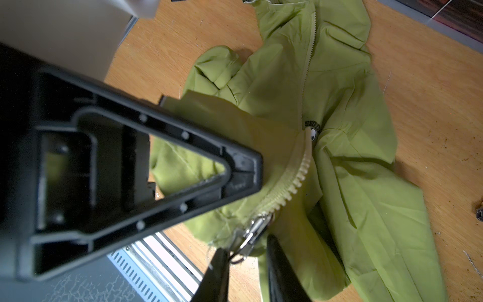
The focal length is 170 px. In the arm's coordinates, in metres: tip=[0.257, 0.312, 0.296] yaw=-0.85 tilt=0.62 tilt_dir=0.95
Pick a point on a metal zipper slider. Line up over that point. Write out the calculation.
Metal zipper slider: pixel (259, 225)
Going straight down, the gripper lands at: (244, 245)
Error right in the picture ≈ 0.008 m
Error up in the picture ≈ 0.013 m
Picture right, in the arm's axes = (cos(yaw), sin(yaw)) = (cos(-0.85), sin(-0.85)) = (0.660, -0.751)
Picture up, in the arm's axes = (-sin(yaw), cos(yaw)) = (0.751, 0.660)
Move = error right · picture right + error up · picture up = 0.008 · (0.660, -0.751) + 0.013 · (0.751, 0.660) = (0.015, 0.003) m
Target = tip + move = (0.257, 0.312) + (0.015, 0.003) = (0.272, 0.315) m
Length of the move = √(0.015² + 0.003²) = 0.015 m
Lined up before moving (within 0.02 m)? 0.015 < 0.02, so yes
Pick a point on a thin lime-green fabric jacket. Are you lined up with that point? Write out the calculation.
Thin lime-green fabric jacket: pixel (299, 105)
Going straight down, the gripper lands at: (244, 245)
Error right in the picture ≈ 0.075 m
Error up in the picture ≈ 0.172 m
Picture right, in the arm's axes = (cos(yaw), sin(yaw)) = (cos(-0.85), sin(-0.85)) = (0.660, -0.751)
Picture up, in the arm's axes = (-sin(yaw), cos(yaw)) = (0.751, 0.660)
Move = error right · picture right + error up · picture up = 0.075 · (0.660, -0.751) + 0.172 · (0.751, 0.660) = (0.179, 0.057) m
Target = tip + move = (0.257, 0.312) + (0.179, 0.057) = (0.436, 0.369) m
Length of the move = √(0.179² + 0.057²) = 0.188 m
Lined up (within 0.02 m)? 0.188 ≥ 0.02, so no
